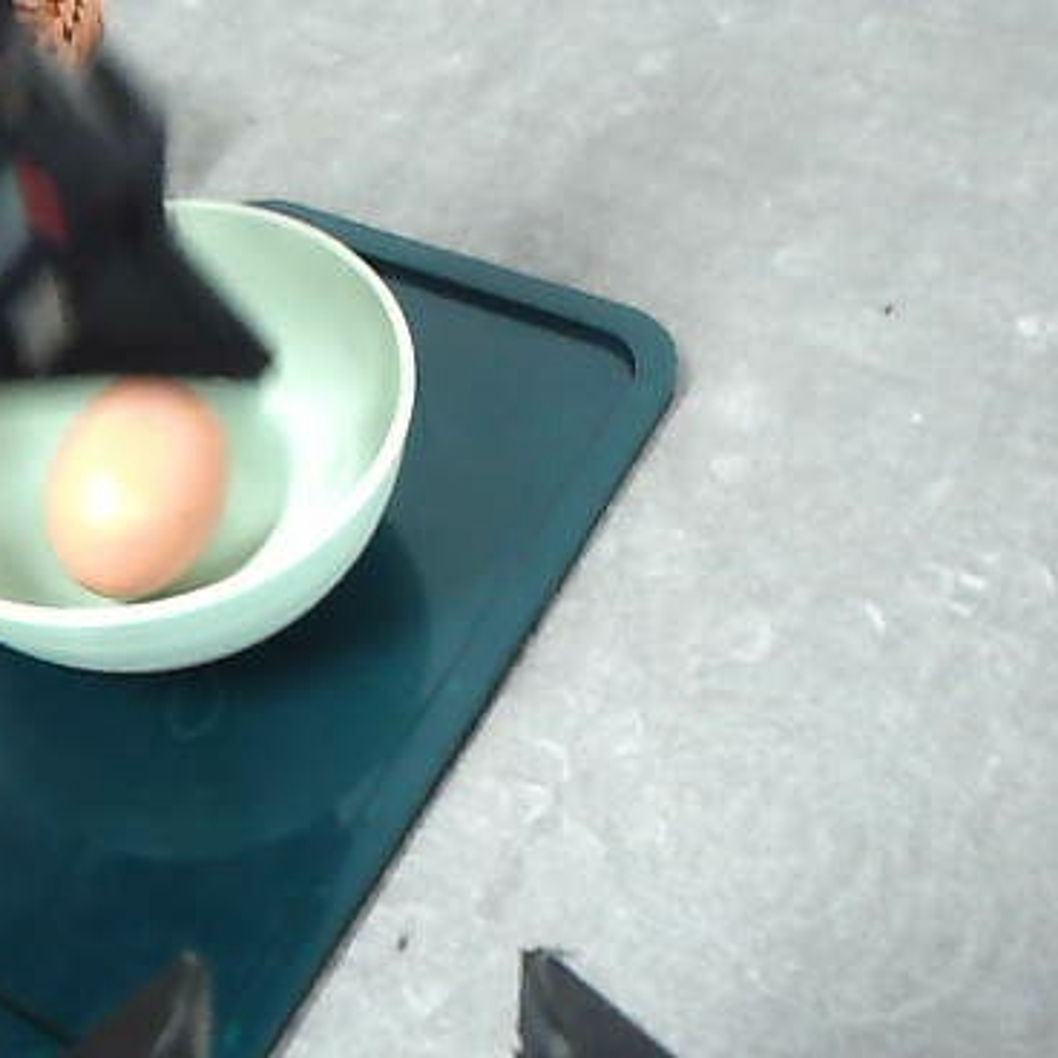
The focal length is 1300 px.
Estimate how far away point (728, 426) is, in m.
0.360
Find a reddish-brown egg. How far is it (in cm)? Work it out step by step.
Location: (136, 490)
Edge pixels: (41, 491), (225, 491)
Apparent size = 225 - 41 = 184 px
Actual size ≈ 4.4 cm
Depth = focal length * actual size / apparent size = 1300 * 4.4 / 184 = 31.1 cm
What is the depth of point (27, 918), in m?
0.294
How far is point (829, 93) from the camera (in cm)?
43.3
